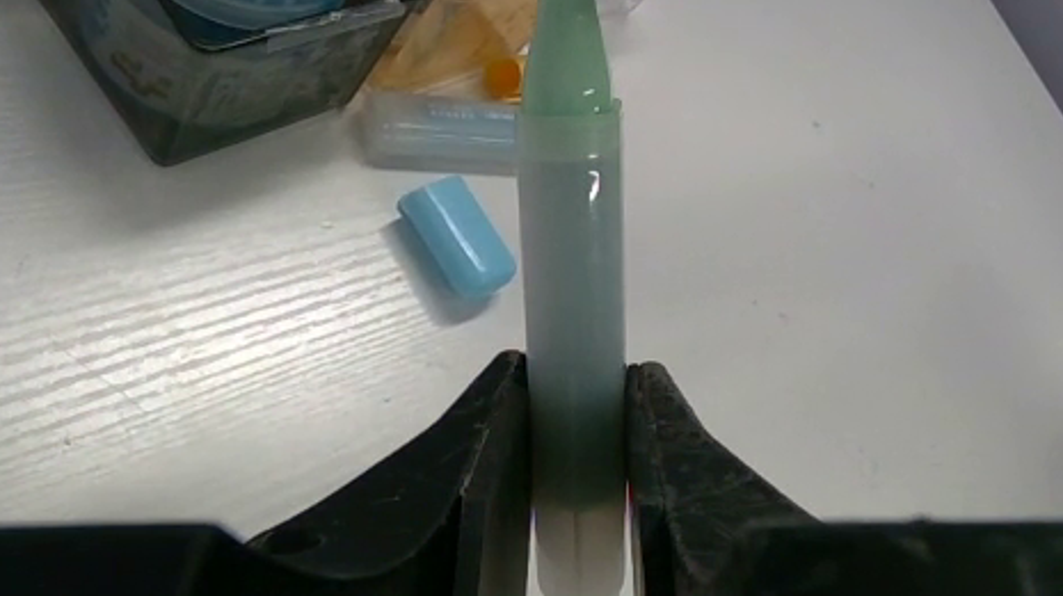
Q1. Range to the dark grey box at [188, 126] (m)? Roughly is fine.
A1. 0.25 m

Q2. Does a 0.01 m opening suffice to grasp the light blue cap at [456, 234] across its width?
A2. No

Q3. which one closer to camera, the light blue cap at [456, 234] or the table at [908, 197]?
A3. The light blue cap

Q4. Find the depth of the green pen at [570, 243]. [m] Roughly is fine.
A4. 0.12 m

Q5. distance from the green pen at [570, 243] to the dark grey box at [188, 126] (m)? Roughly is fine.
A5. 0.18 m

